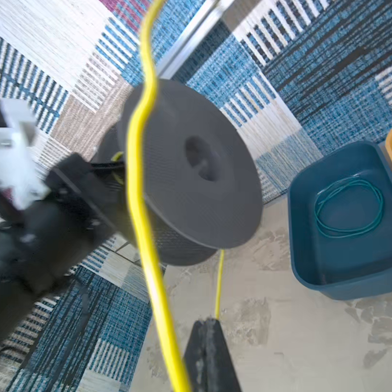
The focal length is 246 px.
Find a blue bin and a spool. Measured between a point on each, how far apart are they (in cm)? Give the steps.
Blue bin: at (352, 270), depth ~ 37.7 cm
Spool: at (193, 172), depth ~ 25.6 cm
Difference in the image plane ~ 27.1 cm
Depth difference = 37.7 - 25.6 = 12.1 cm
Distance = sqrt(difference in the image plane**2 + depth difference**2) = sqrt(27.1**2 + 12.1**2) = 29.7 cm
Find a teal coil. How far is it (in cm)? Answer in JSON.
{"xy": [348, 205], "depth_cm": 44.8}
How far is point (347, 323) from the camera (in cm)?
34.2
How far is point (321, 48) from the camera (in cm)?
42.7
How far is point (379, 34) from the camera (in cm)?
40.0
